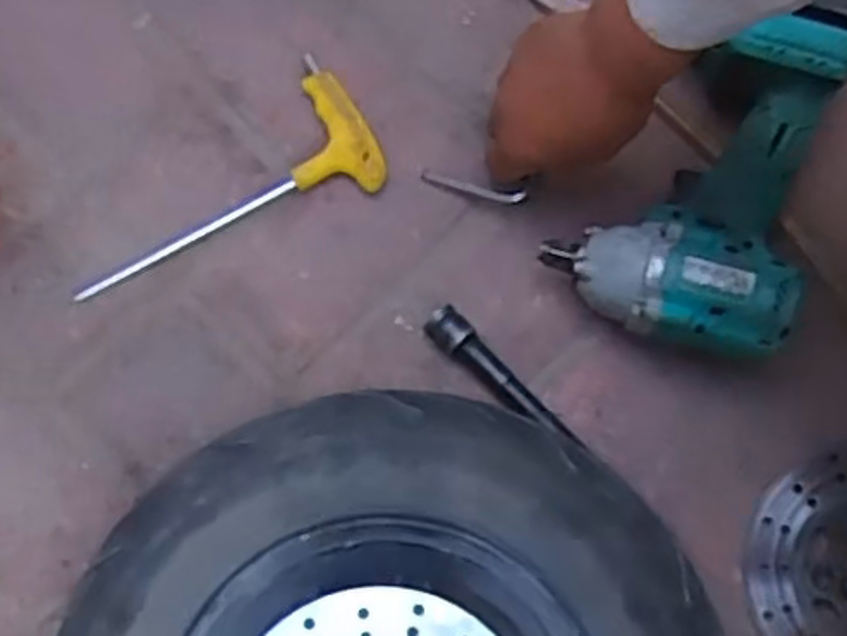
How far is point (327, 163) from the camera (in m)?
0.596
